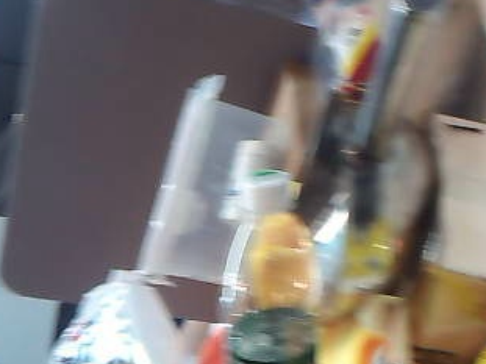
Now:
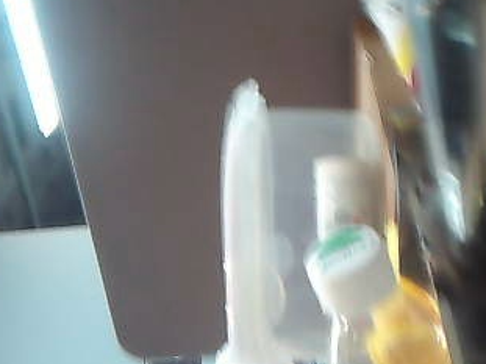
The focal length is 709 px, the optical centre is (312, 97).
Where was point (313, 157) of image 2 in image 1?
[237, 139]
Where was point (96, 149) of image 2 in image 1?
[52, 99]
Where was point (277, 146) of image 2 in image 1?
[221, 123]
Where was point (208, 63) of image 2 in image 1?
[167, 60]
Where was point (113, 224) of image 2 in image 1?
[41, 164]
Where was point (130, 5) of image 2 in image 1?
out of view
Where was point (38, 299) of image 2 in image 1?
out of view
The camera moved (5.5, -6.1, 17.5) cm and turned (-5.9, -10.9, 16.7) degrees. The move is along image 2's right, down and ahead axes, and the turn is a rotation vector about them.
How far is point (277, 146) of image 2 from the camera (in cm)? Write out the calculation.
In image 1: (221, 123)
Lens distortion: small
With the camera's turn undone = (221, 123) rotated by (5.9, 10.9, -16.7) degrees = (355, 56)
Parallax in y = 56 - 146 = -90 px
Pixels from centre = 56 - 97 = -41 px
Depth = (focal length × move down - pixels from centre × move ahead) / parallax = (709 × (-6.1) - (-41) × 17.5) / (-90) = (-4324.9 - (-717.5)) / (-90) = -3607.4 / (-90) = 40.1 cm
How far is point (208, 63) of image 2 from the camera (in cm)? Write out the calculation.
In image 1: (167, 60)
Lens distortion: small
With the camera's turn undone = (167, 60) rotated by (5.9, 10.9, -16.7) degrees = (287, 12)
Parallax in x = 287 - 208 = 79 px
Pixels from centre = 287 - 312 = -25 px
Depth = (focal length × move right - pixels from centre × move ahead) / parallax = (709 × 5.5 - (-25) × 17.5) / 79 = (3899.5 - (-437.5)) / 79 = 4337 / 79 = 54.9 cm
